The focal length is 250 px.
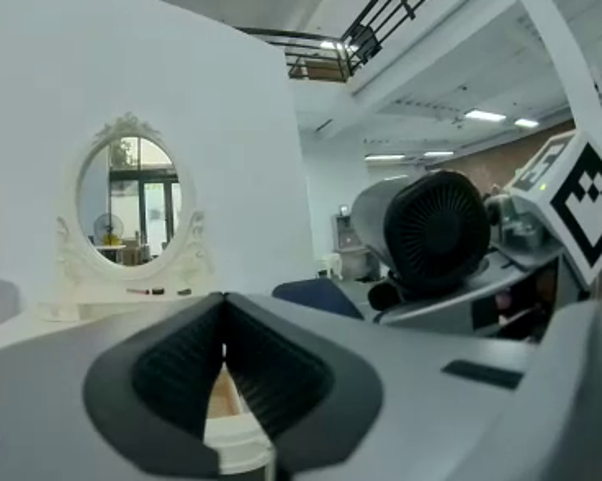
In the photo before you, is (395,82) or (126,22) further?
(395,82)

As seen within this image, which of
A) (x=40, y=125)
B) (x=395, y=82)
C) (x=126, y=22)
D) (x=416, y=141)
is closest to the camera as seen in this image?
(x=40, y=125)

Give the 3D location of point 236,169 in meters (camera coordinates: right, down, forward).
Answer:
(-0.276, -0.309, 1.036)

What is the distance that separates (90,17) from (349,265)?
4.452 metres

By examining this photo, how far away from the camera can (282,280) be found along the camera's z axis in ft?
3.915

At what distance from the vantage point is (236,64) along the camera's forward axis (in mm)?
999

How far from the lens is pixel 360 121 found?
3.739 metres

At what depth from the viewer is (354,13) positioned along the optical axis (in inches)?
157.23

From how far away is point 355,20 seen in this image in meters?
2.800

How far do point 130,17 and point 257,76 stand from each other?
0.789 meters

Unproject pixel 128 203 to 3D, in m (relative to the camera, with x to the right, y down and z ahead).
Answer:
(-0.708, -0.122, 0.859)

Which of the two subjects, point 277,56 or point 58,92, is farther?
point 277,56

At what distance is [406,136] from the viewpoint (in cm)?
479.1

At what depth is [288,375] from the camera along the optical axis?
83 millimetres

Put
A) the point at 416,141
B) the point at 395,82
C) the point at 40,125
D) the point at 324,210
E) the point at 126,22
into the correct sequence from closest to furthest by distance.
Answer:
1. the point at 40,125
2. the point at 126,22
3. the point at 395,82
4. the point at 324,210
5. the point at 416,141

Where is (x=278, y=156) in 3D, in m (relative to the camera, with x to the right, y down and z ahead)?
(-0.093, -0.395, 1.138)

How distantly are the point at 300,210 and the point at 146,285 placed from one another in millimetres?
767

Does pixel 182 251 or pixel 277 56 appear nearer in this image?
pixel 182 251

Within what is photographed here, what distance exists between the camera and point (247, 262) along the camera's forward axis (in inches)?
43.19

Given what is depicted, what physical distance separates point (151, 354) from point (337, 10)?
606.2 cm

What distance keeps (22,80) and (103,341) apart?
1.483 m

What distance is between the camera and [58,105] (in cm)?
62.3

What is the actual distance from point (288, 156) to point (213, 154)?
0.374m
